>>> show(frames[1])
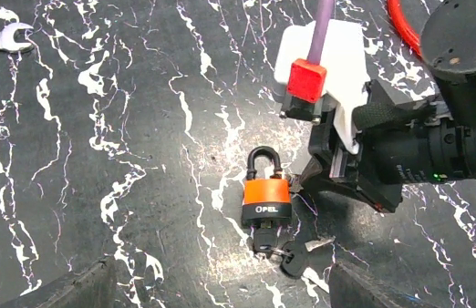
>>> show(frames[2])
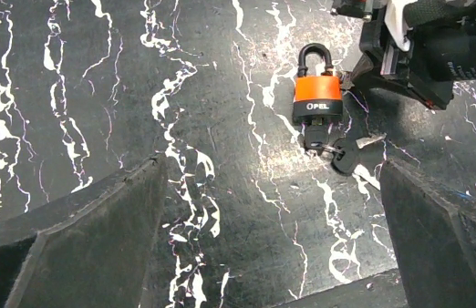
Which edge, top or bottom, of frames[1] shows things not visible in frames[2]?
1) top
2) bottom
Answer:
1)
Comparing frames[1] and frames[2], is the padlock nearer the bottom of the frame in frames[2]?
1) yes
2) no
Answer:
2)
